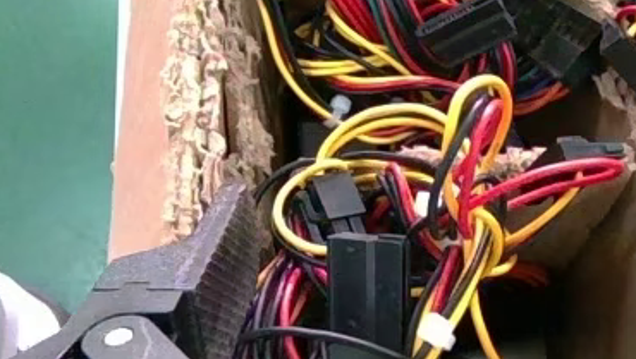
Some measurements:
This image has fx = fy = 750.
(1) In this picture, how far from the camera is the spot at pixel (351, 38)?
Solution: 8.3 in from the camera.
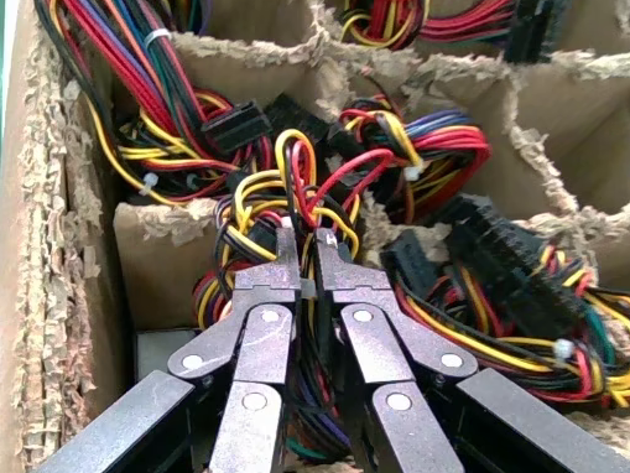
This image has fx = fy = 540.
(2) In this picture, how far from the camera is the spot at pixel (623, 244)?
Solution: 9.5 in from the camera.
